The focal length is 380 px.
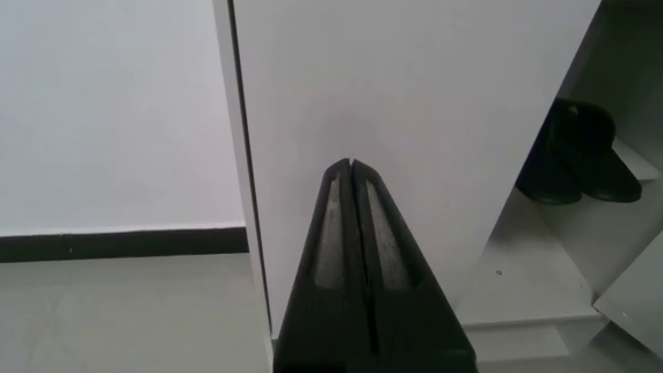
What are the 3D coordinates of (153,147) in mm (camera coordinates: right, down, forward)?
(-277, -61, 582)

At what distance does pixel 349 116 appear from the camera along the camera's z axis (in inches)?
10.46

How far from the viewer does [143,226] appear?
27.06 inches

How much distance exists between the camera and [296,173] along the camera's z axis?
11.41 inches

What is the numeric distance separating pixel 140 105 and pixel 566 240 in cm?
68.2

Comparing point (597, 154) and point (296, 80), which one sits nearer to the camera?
point (296, 80)

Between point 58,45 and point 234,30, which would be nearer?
point 234,30

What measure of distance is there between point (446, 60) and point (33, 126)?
1.929 feet

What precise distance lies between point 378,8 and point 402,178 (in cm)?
13.6

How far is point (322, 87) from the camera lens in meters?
0.25

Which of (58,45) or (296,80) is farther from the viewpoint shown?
(58,45)

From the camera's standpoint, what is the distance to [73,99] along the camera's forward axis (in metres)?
0.52

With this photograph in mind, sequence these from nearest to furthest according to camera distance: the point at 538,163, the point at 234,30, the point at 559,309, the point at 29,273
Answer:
the point at 234,30 < the point at 538,163 < the point at 559,309 < the point at 29,273

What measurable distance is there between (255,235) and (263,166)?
0.07m

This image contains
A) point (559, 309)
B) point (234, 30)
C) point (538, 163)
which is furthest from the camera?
point (559, 309)

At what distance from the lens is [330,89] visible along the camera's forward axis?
0.819 feet

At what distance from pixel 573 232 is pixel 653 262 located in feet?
0.47

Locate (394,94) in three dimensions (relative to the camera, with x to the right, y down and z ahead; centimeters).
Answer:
(4.2, -6.3, 26.0)

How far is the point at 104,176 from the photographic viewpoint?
0.61 meters

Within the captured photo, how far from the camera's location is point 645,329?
0.49 metres

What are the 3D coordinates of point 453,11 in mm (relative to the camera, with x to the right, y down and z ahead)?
(73, -105, 228)

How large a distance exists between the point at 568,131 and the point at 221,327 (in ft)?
1.93

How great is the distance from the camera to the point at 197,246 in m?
0.72
